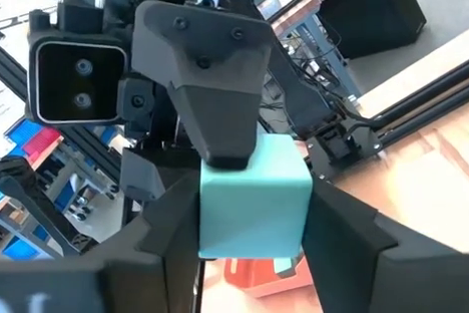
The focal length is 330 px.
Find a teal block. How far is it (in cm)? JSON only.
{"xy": [254, 199], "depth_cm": 8.8}
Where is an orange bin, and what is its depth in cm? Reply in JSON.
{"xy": [249, 273], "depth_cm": 53.6}
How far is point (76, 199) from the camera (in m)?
3.844
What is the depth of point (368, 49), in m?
2.366
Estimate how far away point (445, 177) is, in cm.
44.5
